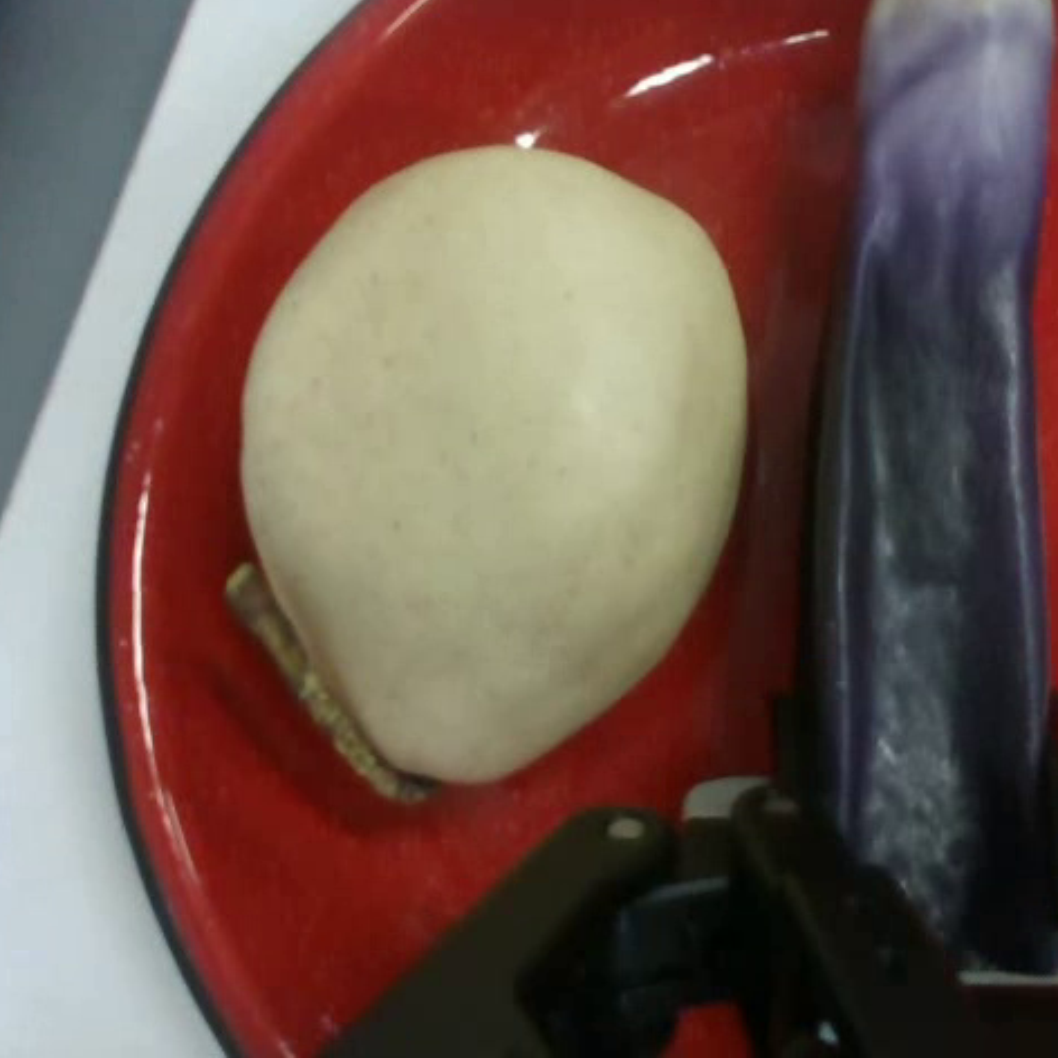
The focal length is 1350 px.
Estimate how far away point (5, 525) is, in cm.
24.6
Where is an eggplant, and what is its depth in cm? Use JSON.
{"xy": [929, 604], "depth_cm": 17.6}
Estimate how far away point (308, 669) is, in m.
0.187
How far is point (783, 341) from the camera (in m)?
0.234
